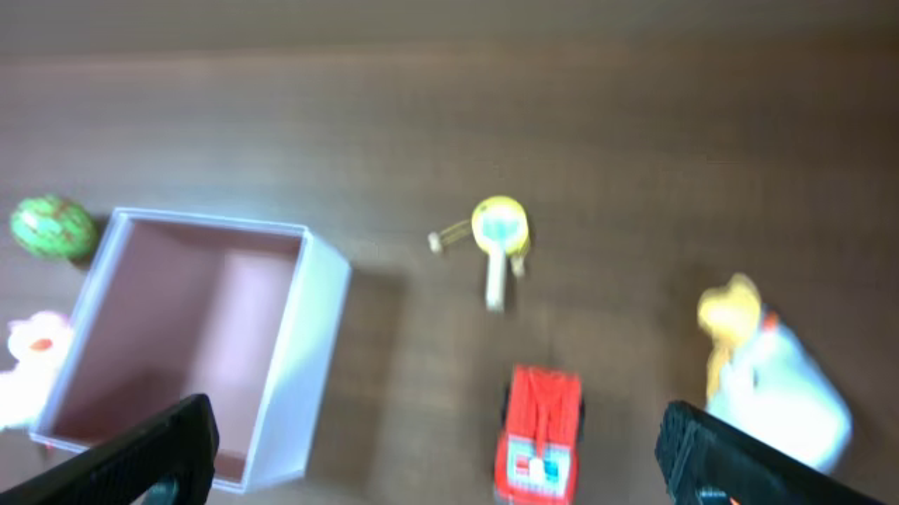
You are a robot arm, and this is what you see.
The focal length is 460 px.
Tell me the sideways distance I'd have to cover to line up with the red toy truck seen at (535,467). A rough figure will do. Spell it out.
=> Right two inches.
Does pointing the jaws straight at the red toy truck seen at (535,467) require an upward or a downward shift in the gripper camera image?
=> Down.
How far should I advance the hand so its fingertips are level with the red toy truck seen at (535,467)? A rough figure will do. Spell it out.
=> Five inches.
